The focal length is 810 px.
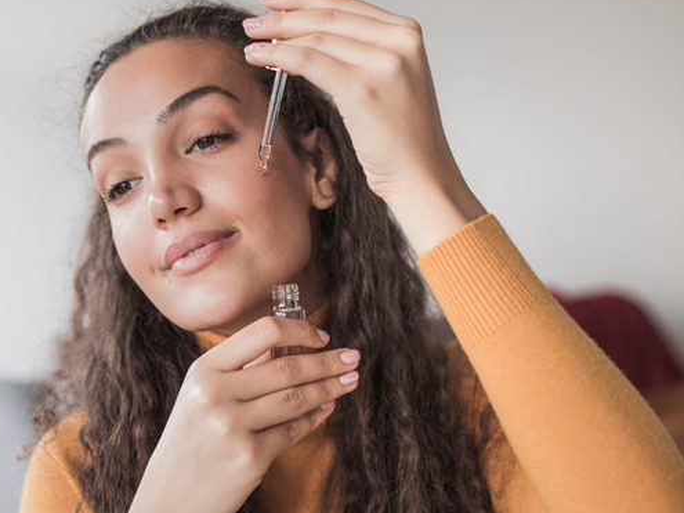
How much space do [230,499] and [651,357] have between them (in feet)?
7.84

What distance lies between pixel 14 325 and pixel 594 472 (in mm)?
2162

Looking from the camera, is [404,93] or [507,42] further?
[507,42]

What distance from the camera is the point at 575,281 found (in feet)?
10.5

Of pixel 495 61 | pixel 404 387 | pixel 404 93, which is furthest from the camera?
pixel 495 61

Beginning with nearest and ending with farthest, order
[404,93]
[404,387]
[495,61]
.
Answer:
[404,93] < [404,387] < [495,61]

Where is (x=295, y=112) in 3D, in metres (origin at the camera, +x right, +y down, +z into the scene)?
(-0.07, -0.20, 1.13)

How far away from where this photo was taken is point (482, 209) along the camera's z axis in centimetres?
82

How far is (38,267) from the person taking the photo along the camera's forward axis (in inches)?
99.9

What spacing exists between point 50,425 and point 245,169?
543mm

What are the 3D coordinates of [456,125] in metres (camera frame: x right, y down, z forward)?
(0.42, -0.48, 3.02)

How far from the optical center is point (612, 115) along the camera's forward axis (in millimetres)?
3204

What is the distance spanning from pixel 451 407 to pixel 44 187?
1812 millimetres

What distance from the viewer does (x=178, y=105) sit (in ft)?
3.13

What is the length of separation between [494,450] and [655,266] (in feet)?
8.09

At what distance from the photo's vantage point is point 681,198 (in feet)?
11.0

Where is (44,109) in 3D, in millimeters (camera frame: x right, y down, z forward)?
(-924, -456, 2480)

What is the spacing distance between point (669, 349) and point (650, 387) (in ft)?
0.93

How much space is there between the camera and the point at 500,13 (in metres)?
3.01

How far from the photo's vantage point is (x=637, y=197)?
3273 mm

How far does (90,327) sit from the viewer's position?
50.1 inches

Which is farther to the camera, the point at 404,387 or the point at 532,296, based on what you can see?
the point at 404,387

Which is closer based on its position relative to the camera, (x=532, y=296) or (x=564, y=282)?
(x=532, y=296)
